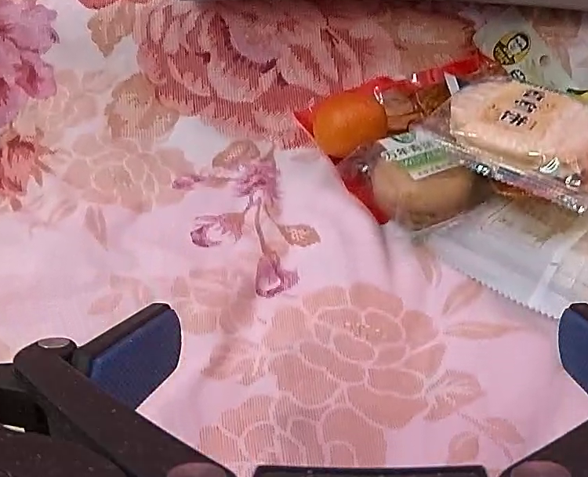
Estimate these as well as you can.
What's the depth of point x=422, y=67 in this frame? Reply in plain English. I'd estimate 32 cm.
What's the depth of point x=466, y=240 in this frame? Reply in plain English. I'd estimate 24 cm.
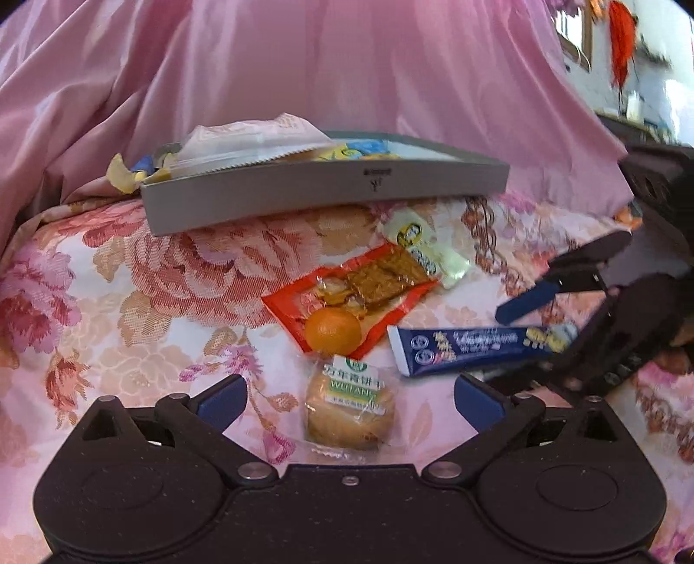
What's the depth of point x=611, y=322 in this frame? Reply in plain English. I'd estimate 13 cm.
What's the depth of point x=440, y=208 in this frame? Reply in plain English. I'd estimate 29 cm.
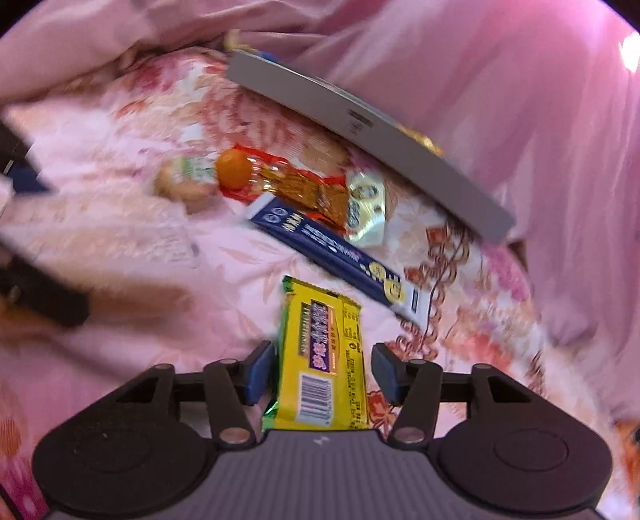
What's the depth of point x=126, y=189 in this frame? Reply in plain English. I'd estimate 18 cm.
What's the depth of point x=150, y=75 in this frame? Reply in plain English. I'd estimate 28 cm.
